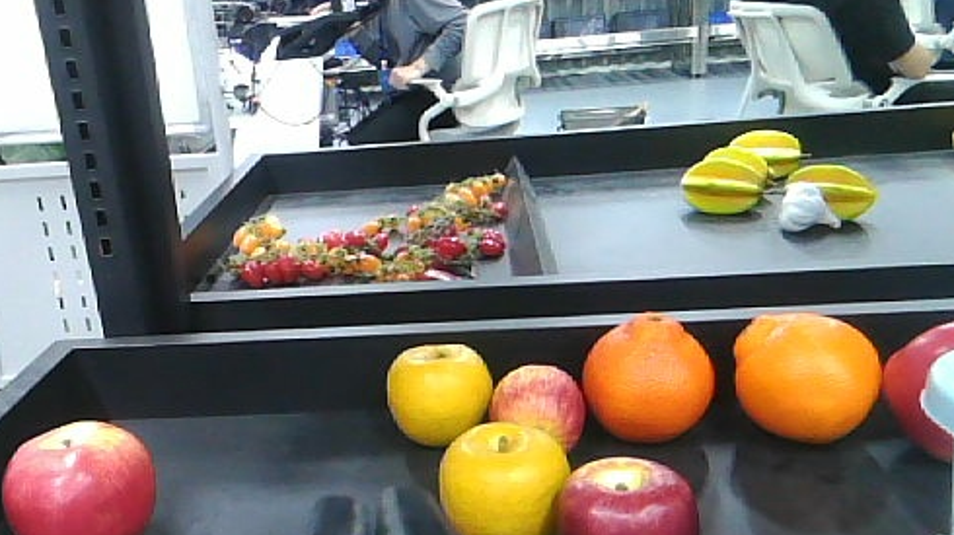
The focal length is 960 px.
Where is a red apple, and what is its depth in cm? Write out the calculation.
Pixel: (538, 395)
Edge pixels: (499, 383), (585, 418)
Apparent size = √((585 − 499)² + (418 − 383)²) = 93 px
Physical size ≈ 6.8 cm
Distance = focal length × physical size ÷ apparent size = 960 × 6.8 ÷ 93 = 70.2 cm
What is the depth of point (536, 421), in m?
0.692
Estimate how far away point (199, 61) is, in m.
1.505
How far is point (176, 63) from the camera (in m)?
1.500
